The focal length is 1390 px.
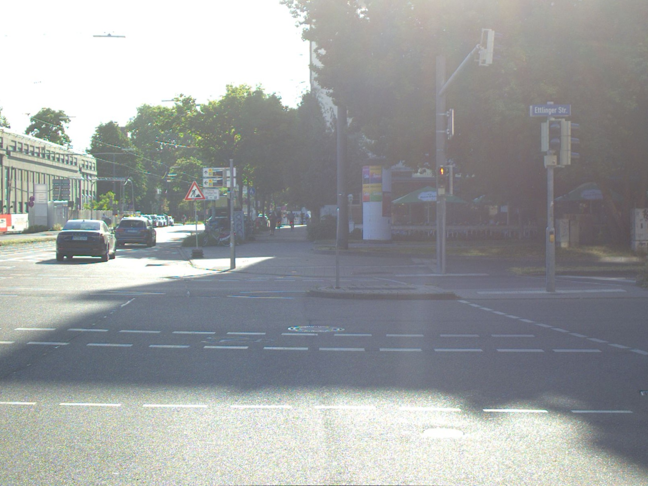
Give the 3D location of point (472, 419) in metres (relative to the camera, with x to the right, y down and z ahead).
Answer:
(1.18, 1.40, 11.06)

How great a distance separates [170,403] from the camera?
1176cm

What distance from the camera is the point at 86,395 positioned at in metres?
12.2

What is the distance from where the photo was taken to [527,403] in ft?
39.8

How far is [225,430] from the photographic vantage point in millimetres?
10407

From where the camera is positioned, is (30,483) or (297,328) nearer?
(30,483)

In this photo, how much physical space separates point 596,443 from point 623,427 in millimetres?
900

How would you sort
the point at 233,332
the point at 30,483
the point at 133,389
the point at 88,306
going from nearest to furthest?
the point at 30,483
the point at 133,389
the point at 233,332
the point at 88,306

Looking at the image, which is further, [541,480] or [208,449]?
[208,449]

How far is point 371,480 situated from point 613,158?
36173 mm

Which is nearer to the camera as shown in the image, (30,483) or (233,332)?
(30,483)

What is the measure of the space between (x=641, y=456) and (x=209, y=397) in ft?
13.5

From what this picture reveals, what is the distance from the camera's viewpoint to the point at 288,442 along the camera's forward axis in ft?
31.8

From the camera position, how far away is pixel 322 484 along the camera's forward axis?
8.26 meters

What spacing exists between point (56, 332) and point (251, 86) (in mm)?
62047

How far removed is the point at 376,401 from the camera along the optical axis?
39.4 feet

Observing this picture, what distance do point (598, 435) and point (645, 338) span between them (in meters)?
8.00

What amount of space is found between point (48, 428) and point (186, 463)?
5.65ft

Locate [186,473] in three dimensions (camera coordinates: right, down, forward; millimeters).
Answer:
(-846, 1412, 8573)

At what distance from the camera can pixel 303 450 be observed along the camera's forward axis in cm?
953

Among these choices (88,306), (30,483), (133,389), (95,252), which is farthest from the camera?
(95,252)

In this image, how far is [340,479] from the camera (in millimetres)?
8396

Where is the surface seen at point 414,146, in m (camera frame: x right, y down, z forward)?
(2.97, -3.15, 45.57)
